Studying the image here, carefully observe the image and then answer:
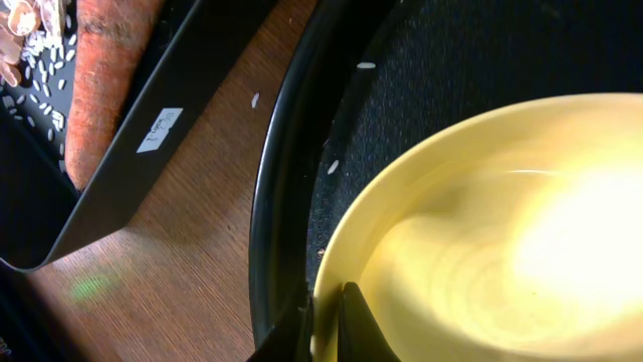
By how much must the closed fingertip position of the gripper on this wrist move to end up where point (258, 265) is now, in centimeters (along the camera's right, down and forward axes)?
(-2.2, -0.2, 2.8)

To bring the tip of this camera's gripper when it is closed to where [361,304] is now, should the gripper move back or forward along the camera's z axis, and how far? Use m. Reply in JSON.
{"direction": "back", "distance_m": 0.017}

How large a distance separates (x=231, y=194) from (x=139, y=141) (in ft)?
0.143

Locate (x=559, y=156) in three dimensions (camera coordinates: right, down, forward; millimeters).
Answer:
(65, -6, 87)

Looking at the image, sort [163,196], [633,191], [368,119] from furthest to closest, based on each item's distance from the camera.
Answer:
1. [163,196]
2. [368,119]
3. [633,191]

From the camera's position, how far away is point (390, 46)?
0.117m

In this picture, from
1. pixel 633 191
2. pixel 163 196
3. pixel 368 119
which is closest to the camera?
pixel 633 191

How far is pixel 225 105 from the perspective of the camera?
0.472 ft

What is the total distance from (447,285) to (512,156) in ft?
0.150

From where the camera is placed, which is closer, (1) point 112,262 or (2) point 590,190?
(2) point 590,190

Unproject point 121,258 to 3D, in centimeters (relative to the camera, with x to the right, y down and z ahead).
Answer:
(-10.9, 4.3, 17.8)

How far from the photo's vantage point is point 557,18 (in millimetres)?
100

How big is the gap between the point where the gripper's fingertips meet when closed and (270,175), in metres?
0.046

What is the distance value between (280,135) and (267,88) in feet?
0.105

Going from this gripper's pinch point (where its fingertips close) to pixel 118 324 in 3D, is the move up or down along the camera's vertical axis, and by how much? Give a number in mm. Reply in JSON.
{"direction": "down", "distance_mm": 48}

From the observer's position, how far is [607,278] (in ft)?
0.313

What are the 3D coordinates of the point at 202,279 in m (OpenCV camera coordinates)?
(-0.057, 0.048, 0.159)

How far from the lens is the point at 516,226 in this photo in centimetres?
9.9

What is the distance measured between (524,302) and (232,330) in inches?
4.90

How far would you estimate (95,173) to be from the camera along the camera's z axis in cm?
11.6

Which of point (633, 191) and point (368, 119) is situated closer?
point (633, 191)

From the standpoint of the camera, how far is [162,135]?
5.20 inches

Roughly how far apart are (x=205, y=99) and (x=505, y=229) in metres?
0.124

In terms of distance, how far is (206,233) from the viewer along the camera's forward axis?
0.155 metres

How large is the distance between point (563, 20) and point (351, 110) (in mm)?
71

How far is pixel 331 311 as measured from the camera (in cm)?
8.8
